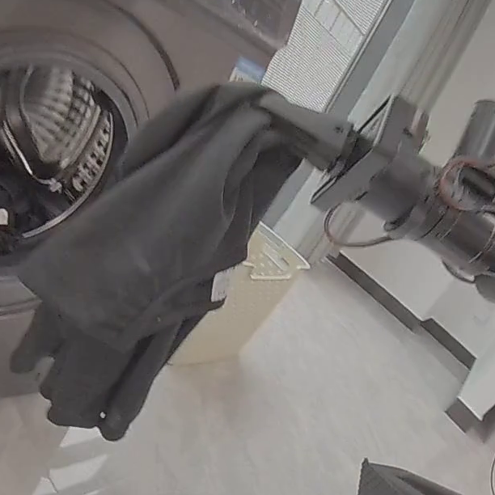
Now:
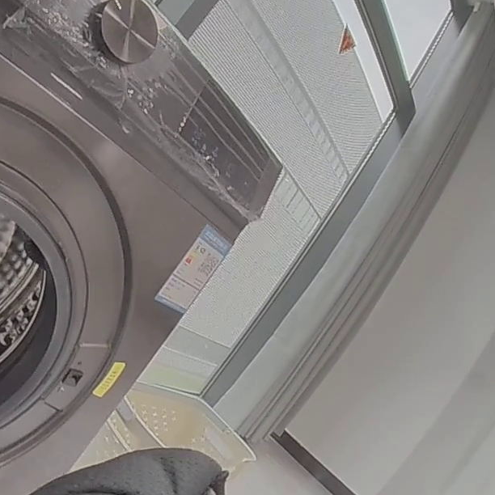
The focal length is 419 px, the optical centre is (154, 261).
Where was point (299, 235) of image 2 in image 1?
[340, 57]
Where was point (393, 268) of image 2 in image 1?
[440, 86]
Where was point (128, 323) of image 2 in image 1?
hidden
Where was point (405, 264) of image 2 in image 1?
[452, 82]
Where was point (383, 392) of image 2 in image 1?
hidden
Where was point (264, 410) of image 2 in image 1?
[320, 231]
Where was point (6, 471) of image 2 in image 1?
hidden
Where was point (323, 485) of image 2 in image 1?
[379, 301]
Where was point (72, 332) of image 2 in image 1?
hidden
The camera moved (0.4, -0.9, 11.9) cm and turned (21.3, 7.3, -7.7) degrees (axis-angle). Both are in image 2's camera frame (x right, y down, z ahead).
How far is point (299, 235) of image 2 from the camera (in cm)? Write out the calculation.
In image 1: (340, 57)
Lens distortion: too large to triangulate
Estimated depth ≈ 212.4 cm
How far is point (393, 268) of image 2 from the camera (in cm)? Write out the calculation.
In image 1: (440, 86)
Lens distortion: too large to triangulate
Estimated depth ≈ 232.1 cm
